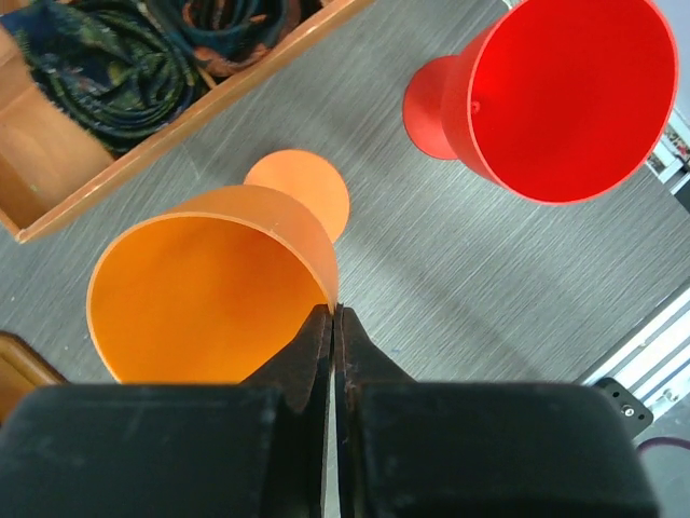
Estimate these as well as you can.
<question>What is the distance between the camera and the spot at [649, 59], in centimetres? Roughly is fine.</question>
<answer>17</answer>
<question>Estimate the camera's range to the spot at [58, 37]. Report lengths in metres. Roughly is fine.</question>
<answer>0.23</answer>
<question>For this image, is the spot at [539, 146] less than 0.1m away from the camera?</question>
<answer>No.</answer>
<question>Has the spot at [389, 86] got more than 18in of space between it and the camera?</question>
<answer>No.</answer>
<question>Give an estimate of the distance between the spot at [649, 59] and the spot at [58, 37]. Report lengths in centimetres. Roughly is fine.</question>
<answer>29</answer>
